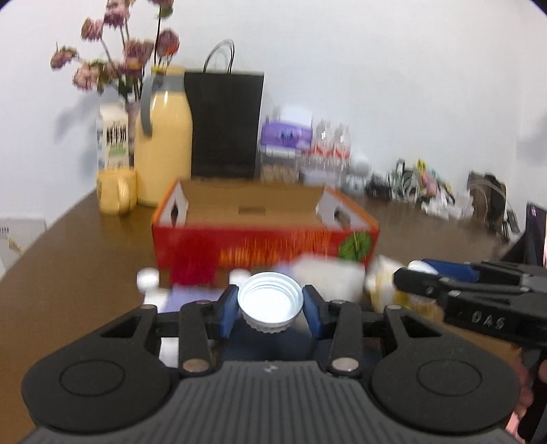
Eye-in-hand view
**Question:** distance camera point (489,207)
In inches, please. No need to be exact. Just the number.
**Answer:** 34

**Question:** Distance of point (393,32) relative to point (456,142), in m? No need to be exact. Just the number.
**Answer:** 0.57

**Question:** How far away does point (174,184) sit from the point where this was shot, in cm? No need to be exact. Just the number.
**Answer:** 45

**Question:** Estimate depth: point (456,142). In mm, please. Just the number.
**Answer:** 897

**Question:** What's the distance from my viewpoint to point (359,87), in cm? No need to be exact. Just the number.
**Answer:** 74

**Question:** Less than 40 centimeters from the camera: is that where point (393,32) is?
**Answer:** no

